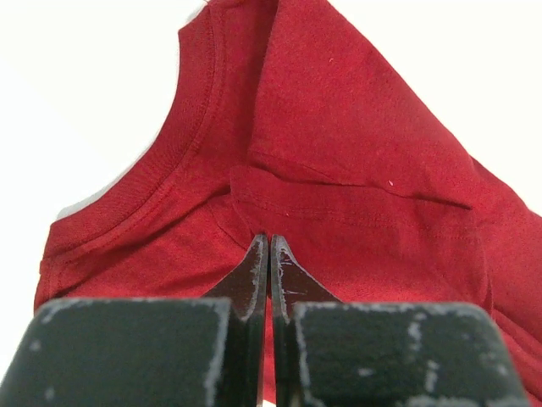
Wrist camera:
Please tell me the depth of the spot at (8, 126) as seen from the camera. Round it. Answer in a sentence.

Along the camera's viewing axis, the spot at (8, 126) is 18 centimetres out.

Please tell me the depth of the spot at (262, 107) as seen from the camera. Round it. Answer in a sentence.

Along the camera's viewing axis, the spot at (262, 107) is 19 centimetres out.

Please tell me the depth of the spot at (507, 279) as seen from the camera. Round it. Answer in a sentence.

Along the camera's viewing axis, the spot at (507, 279) is 26 centimetres out.

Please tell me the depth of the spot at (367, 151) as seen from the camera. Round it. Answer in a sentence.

Along the camera's viewing axis, the spot at (367, 151) is 21 centimetres out.

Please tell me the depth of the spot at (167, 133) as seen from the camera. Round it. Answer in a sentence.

Along the camera's viewing axis, the spot at (167, 133) is 19 centimetres out.

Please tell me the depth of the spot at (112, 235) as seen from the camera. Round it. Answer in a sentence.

Along the camera's viewing axis, the spot at (112, 235) is 20 centimetres out.

